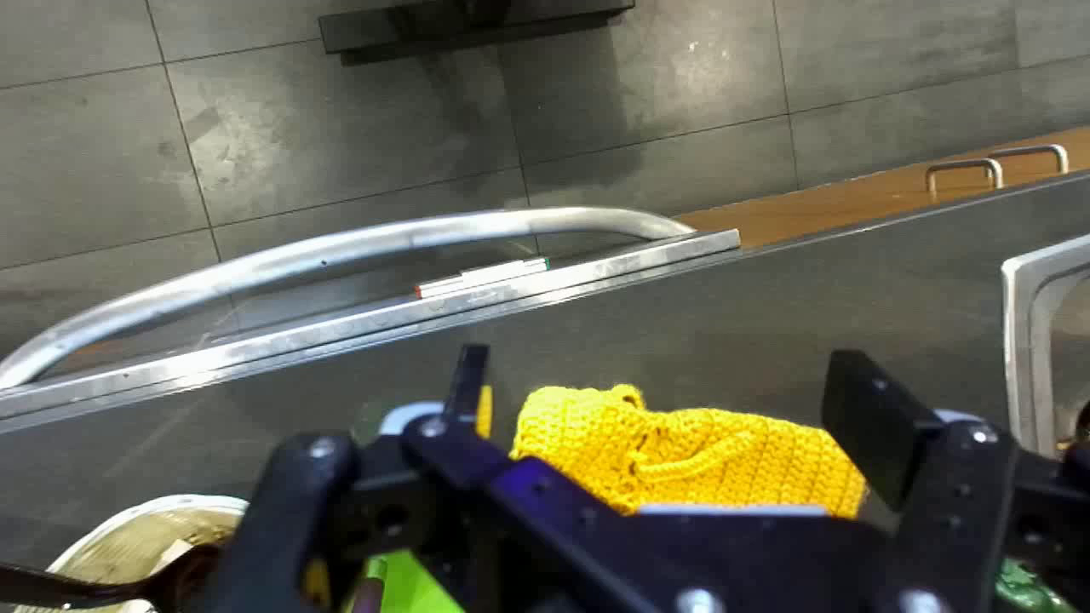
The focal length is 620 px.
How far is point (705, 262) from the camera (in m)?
0.457
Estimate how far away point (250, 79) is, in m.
1.155
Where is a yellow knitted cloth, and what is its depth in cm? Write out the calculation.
Pixel: (724, 480)
Edge pixels: (517, 423), (862, 501)
Apparent size = sqrt((862 - 517)**2 + (501 - 423)**2) = 354 px
Physical size ~ 25.0 cm
Depth = focal length * physical size / apparent size = 620 * 25.0 / 354 = 43.8 cm
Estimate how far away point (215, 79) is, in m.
1.143
